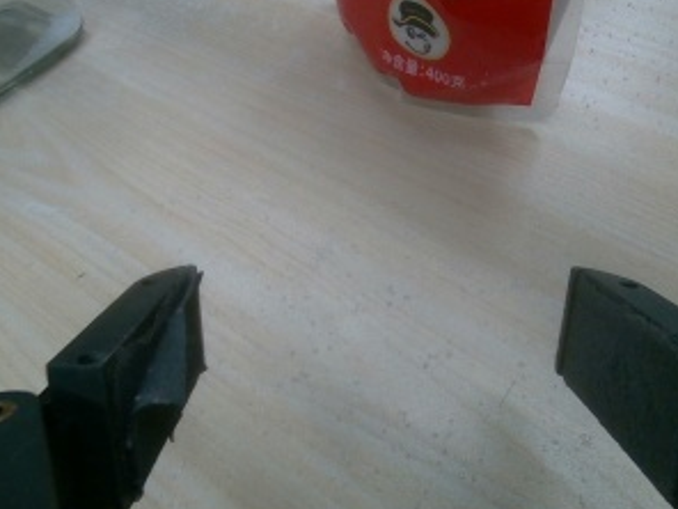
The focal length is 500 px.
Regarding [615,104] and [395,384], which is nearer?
[395,384]

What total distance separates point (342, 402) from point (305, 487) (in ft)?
0.07

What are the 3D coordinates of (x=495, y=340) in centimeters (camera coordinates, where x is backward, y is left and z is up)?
(-13.6, -4.3, -2.4)

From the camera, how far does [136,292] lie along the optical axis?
0.268 ft

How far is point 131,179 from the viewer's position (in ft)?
0.58

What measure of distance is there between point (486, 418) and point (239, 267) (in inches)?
3.27

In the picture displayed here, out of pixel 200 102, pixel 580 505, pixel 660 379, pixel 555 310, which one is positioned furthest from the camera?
pixel 200 102

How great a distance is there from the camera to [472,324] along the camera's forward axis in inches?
5.49

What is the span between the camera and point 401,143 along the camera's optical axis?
0.18 m

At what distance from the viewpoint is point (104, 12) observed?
0.24 meters

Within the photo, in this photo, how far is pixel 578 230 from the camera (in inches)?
6.04

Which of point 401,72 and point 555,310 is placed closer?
point 555,310

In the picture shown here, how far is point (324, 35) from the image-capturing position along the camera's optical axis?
214 mm

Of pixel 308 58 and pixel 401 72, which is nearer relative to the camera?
pixel 401 72

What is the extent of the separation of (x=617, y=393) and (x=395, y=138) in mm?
119

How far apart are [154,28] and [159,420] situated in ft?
0.68

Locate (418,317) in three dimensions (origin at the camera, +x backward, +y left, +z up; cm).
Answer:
(-14.2, -2.2, -1.8)

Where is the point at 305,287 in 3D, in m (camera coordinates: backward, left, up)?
(-0.149, 0.010, -0.010)

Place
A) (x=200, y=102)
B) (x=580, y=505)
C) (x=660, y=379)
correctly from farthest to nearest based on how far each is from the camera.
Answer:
1. (x=200, y=102)
2. (x=580, y=505)
3. (x=660, y=379)

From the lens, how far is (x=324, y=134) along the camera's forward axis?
183 mm

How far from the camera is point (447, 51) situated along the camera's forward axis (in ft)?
0.50

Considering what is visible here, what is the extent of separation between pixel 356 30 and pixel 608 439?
149 millimetres
